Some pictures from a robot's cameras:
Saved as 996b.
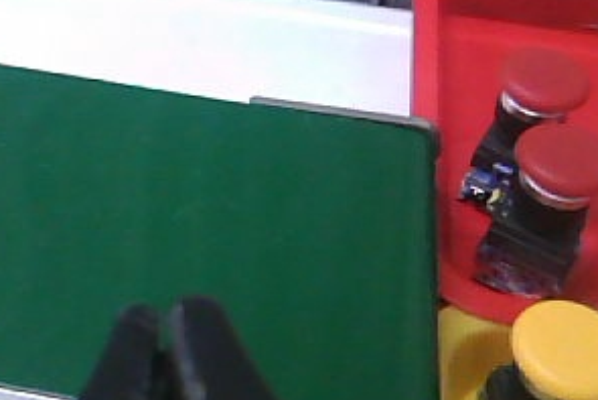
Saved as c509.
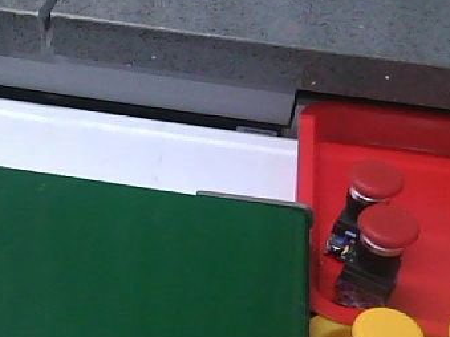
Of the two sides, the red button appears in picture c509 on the right.
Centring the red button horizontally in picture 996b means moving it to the left.
